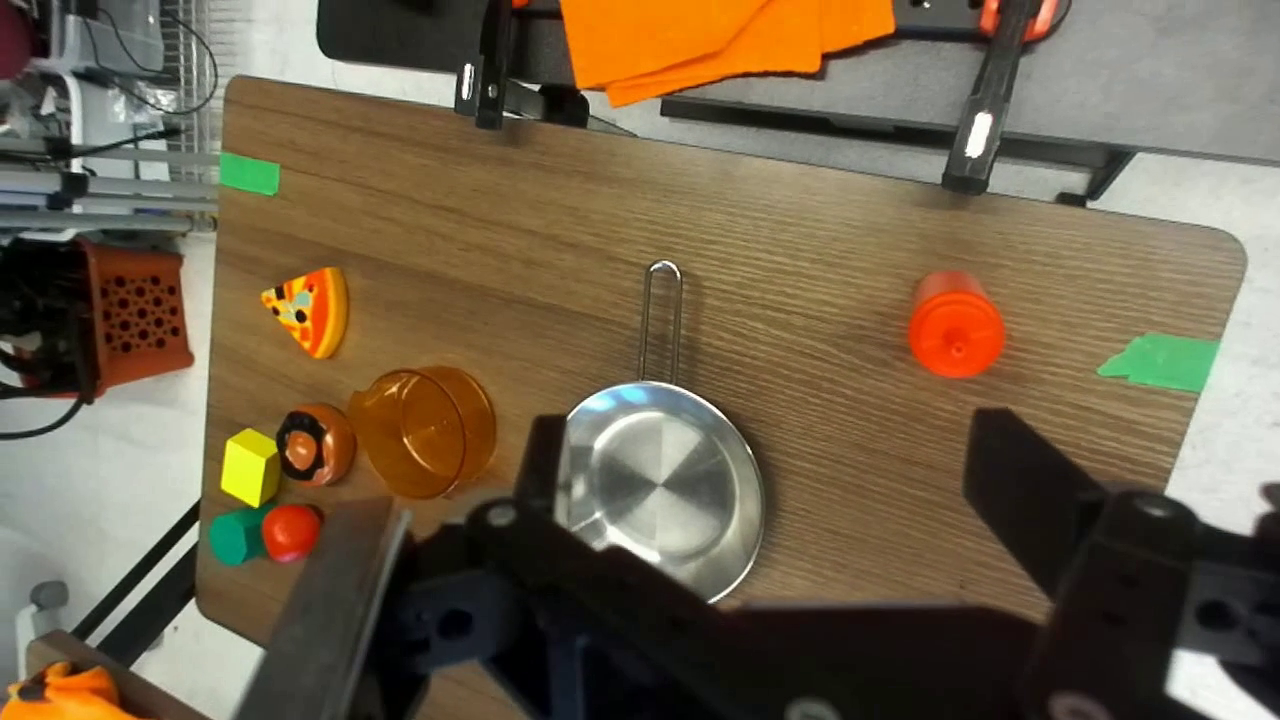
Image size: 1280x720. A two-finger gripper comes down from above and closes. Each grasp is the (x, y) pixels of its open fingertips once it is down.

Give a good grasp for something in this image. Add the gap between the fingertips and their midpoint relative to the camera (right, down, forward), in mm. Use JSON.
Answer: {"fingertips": [[280, 483], [312, 572]], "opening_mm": 70, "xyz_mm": [-254, 125, 546]}

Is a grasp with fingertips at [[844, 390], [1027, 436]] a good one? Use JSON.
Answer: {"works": false, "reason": "misses"}

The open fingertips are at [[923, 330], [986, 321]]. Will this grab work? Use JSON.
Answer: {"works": false, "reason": "too_narrow"}

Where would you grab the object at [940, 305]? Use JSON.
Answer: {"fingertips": [[885, 335], [1028, 316]]}

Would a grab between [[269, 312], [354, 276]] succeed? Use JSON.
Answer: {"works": true}

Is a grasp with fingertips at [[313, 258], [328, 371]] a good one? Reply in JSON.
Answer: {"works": true}

